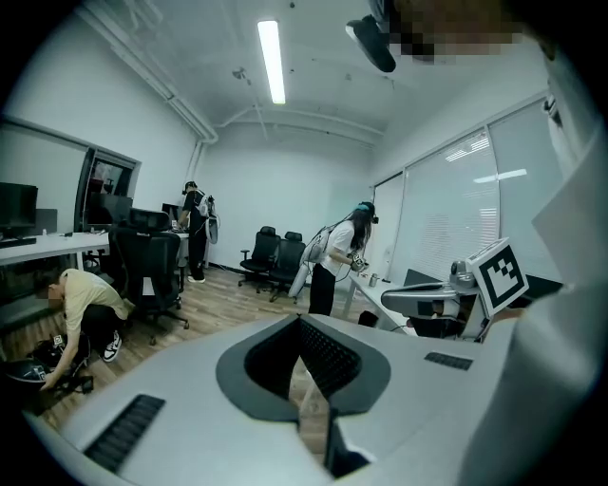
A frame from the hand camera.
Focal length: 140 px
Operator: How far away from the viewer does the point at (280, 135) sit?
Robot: 274.7 centimeters
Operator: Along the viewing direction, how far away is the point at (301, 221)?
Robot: 293.4 centimeters
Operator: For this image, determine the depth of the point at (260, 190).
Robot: 286.1 centimeters
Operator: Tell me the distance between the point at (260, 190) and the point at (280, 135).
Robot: 137.4 centimeters
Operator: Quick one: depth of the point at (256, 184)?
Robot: 284.6 centimeters
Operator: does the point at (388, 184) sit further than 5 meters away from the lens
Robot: no
